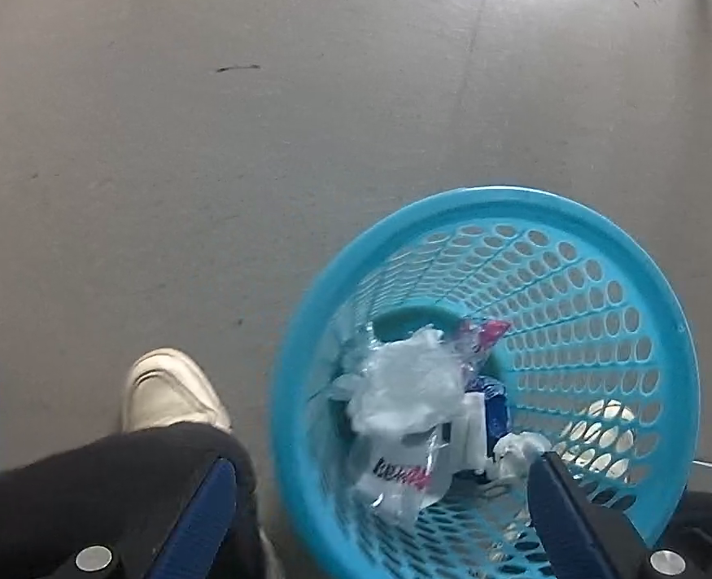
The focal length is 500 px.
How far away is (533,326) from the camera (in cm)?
39.5

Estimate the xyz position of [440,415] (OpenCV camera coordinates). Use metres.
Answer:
(0.067, 0.100, 0.384)

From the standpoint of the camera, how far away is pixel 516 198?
0.261 metres

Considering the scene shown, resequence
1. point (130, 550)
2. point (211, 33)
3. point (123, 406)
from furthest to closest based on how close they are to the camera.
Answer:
point (211, 33), point (123, 406), point (130, 550)

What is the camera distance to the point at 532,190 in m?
0.261

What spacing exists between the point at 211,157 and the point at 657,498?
1.635 feet

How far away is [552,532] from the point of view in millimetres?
95

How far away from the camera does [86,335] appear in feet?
1.528

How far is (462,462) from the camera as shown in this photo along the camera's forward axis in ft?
1.295

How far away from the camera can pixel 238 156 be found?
0.502m

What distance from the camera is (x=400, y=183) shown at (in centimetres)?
51.9

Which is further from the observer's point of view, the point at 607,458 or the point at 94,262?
the point at 94,262

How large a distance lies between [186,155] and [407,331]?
29.4 cm

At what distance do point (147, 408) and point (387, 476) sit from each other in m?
0.217

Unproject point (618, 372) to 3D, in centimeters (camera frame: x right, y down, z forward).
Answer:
(18.7, 5.6, 31.8)

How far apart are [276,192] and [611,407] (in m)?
0.371

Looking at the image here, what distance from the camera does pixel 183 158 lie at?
496 millimetres

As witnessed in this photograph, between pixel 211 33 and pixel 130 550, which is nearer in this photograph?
pixel 130 550

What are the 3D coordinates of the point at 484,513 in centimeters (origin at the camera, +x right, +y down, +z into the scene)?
(10.9, 18.9, 38.3)

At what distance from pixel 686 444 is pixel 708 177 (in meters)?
0.517

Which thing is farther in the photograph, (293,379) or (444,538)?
(444,538)

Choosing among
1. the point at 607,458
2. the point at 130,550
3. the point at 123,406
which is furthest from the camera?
the point at 123,406

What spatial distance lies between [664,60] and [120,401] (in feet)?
2.789
